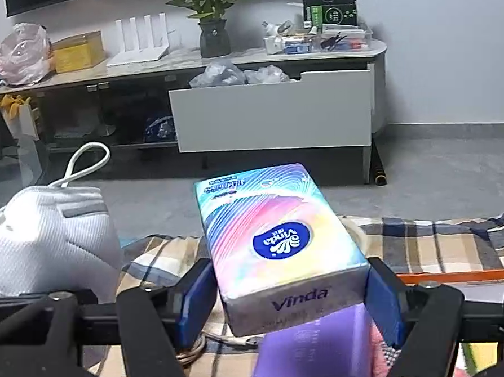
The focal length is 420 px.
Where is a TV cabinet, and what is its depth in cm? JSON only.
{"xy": [273, 105], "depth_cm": 125.4}
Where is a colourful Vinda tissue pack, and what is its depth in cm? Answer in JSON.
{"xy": [278, 246], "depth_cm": 13.5}
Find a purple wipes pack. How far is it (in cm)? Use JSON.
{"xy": [312, 347], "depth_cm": 24.8}
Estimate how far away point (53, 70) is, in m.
1.531
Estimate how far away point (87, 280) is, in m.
0.213
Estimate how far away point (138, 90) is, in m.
1.477
